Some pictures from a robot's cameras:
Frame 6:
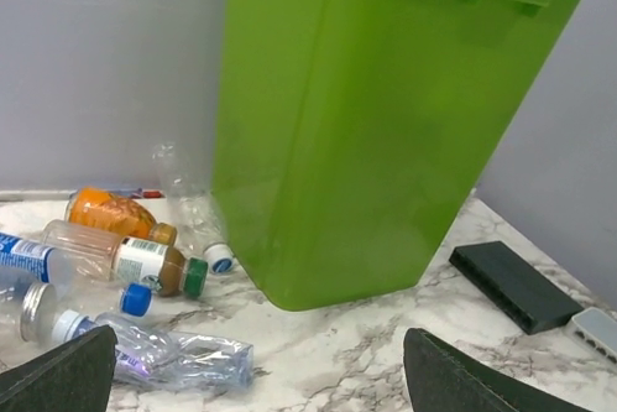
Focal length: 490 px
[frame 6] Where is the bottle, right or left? left
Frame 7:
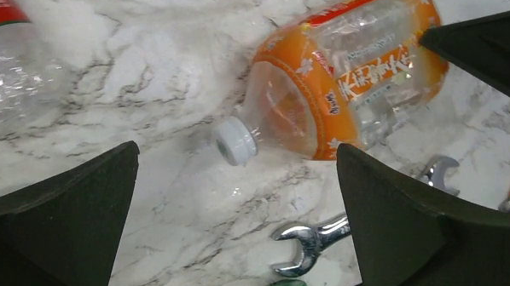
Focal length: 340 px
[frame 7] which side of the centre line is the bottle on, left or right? right
